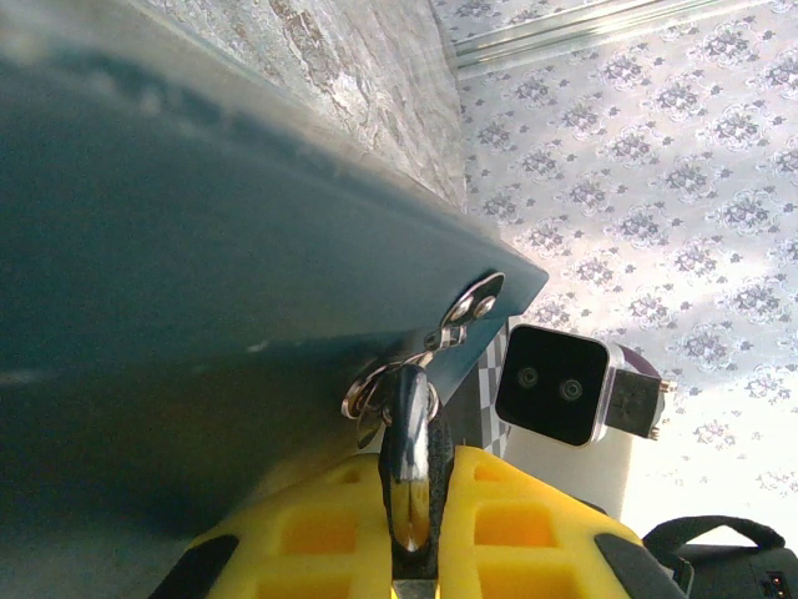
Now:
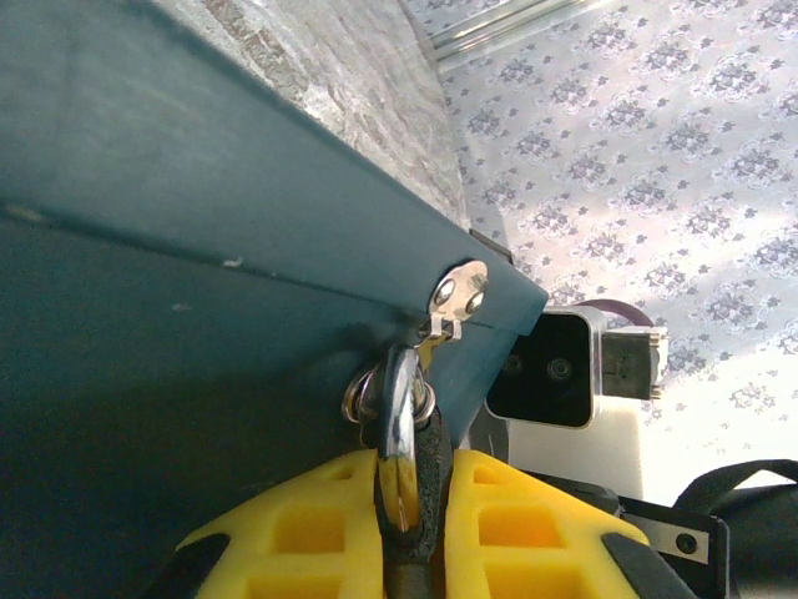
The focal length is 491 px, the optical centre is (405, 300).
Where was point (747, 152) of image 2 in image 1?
[740, 200]
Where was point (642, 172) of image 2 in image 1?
[640, 205]
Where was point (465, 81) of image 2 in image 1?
[481, 92]
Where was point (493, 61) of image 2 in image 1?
[510, 77]
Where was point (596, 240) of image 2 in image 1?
[587, 264]
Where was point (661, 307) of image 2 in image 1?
[641, 337]
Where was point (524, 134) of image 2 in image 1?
[531, 151]
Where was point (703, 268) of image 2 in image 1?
[685, 305]
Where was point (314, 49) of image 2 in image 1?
[349, 39]
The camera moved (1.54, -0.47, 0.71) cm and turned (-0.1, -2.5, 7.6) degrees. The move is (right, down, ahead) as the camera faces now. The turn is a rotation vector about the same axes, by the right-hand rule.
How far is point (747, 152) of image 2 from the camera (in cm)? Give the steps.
Same point in image 1: (740, 200)
Lens distortion: small
With the camera's turn undone = (740, 200) rotated by (0.1, 2.5, -7.6) degrees = (755, 150)
Disparity in x = 755 − 747 = 8 px, too small to triangulate
Depth by eye ≈ 61.7 cm
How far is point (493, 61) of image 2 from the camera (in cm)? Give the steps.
Same point in image 1: (510, 77)
Lens distortion: small
With the camera's turn undone = (510, 77) rotated by (0.1, 2.5, -7.6) degrees = (502, 60)
Disparity in x = 502 − 493 = 9 px, too small to triangulate
Depth by eye ≈ 75.2 cm
